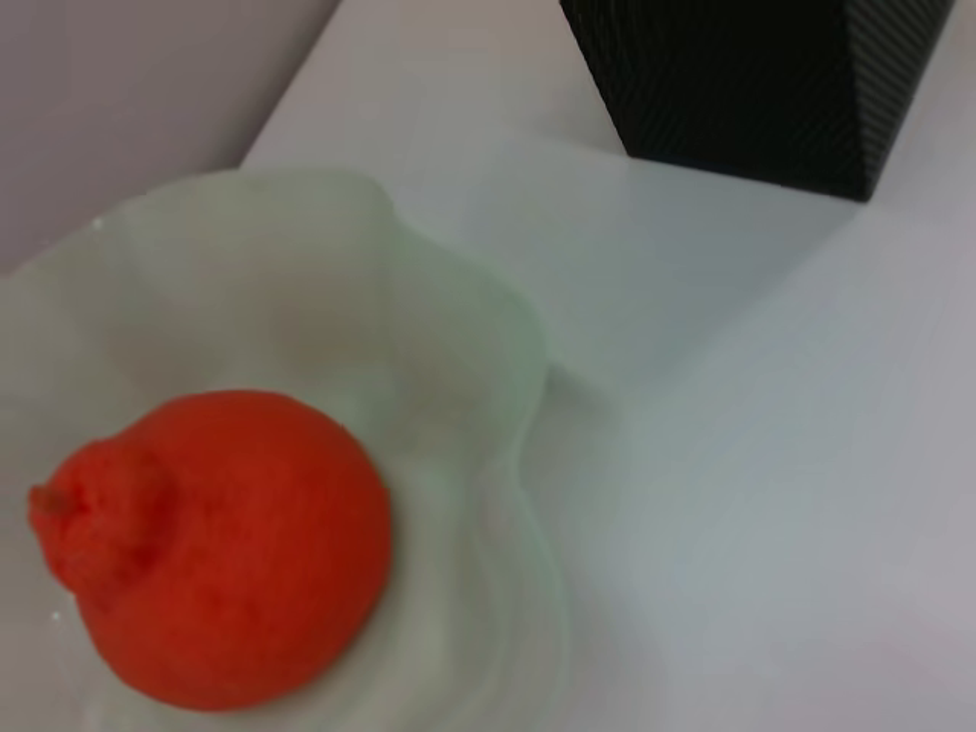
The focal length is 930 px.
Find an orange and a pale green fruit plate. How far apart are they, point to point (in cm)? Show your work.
Orange: at (215, 569), depth: about 21.5 cm
Pale green fruit plate: at (459, 321), depth: about 23.8 cm
Offset in the image plane: about 8.1 cm
Depth offset = 23.8 - 21.5 = 2.3 cm
Straight-line distance = sqrt(offset in the image plane^2 + depth offset^2) = sqrt(8.1^2 + 2.3^2) = 8.4 cm
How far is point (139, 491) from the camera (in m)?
0.210
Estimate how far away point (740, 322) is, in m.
0.250
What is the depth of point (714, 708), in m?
0.216
